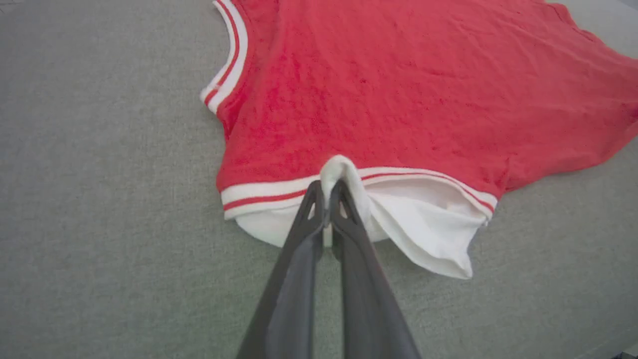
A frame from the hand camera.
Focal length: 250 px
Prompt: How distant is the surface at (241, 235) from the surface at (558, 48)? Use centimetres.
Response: 36.1 centimetres

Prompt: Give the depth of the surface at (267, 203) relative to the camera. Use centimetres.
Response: 14.1 centimetres

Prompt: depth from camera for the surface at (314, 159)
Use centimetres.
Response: 16.1 centimetres

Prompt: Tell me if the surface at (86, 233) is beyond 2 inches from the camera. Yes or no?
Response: yes

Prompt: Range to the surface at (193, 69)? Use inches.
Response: 7.6 inches

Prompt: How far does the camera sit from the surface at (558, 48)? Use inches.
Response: 9.7 inches

